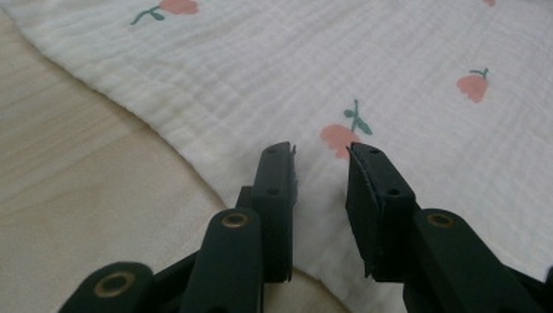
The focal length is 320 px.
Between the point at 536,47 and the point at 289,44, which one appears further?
the point at 536,47

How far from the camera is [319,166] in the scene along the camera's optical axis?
0.10 m

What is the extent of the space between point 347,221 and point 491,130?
94 mm

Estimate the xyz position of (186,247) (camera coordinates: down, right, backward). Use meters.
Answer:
(0.028, -0.028, -0.100)

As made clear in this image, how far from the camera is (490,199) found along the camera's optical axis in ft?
0.41

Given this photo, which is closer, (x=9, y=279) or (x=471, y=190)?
(x=9, y=279)

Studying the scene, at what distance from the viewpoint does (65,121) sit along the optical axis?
0.11m

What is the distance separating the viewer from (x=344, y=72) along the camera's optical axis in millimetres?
141

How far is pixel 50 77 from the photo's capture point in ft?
0.39

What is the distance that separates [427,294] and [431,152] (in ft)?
0.25

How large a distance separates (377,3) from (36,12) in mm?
156

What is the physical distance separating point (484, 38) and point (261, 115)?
136mm

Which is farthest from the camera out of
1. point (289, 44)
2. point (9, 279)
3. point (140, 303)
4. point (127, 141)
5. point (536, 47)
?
point (536, 47)

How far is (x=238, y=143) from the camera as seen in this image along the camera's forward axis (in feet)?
0.39

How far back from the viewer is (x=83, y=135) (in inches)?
4.33

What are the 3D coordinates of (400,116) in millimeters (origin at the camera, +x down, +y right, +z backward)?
(-17, 53, -134)

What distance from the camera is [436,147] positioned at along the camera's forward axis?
0.13 m

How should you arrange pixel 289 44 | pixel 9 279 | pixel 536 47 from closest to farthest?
pixel 9 279, pixel 289 44, pixel 536 47

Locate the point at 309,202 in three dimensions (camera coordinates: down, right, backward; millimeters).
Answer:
(14, 10, -96)

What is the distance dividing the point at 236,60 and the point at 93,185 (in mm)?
72

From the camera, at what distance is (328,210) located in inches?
3.74

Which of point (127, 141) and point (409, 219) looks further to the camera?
point (127, 141)
